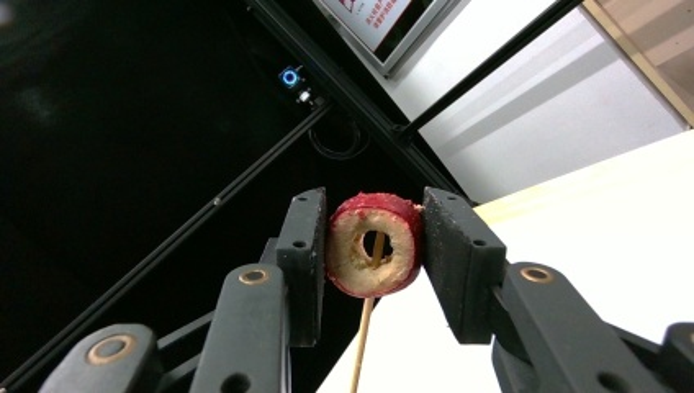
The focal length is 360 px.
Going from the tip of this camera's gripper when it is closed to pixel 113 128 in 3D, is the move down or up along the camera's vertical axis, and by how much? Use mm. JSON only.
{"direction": "up", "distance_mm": 239}

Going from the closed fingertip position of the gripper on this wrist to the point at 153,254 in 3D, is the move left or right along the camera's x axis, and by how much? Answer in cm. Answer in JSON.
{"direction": "left", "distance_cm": 61.7}

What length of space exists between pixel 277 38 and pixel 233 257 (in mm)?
920

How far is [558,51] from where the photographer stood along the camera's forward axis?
4.335 feet

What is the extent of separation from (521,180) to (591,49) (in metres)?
0.633

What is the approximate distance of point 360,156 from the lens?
1672mm

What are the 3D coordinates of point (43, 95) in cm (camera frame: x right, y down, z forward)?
(-98.4, -32.6, 114.7)

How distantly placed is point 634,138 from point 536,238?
1.326 m

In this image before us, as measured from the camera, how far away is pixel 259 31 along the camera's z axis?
1.542 m

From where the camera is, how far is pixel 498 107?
5.184 feet

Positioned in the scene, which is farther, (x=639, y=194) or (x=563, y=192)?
(x=563, y=192)

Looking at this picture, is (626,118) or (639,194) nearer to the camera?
(639,194)

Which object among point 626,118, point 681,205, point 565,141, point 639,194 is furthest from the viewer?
point 565,141

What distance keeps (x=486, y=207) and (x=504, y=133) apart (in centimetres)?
120.2

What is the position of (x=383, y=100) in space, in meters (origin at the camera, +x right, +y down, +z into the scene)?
(0.174, -0.442, 1.650)

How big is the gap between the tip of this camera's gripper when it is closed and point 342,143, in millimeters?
1553

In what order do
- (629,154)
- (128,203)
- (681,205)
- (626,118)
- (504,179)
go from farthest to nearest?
(504,179), (626,118), (128,203), (629,154), (681,205)

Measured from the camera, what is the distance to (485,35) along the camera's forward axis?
1425 mm

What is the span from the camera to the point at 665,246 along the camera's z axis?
251 mm

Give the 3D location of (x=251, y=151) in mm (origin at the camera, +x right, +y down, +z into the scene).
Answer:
(-378, -177, 1415)

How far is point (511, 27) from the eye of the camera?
1353mm

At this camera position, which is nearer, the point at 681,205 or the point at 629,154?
the point at 681,205

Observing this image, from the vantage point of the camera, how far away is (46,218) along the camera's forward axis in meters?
1.095

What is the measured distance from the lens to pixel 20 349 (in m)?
1.010

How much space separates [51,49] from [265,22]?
748mm

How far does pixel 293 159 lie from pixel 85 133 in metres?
0.729

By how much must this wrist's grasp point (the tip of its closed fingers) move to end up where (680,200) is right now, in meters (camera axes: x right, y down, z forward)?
(0.249, -0.003, 0.160)
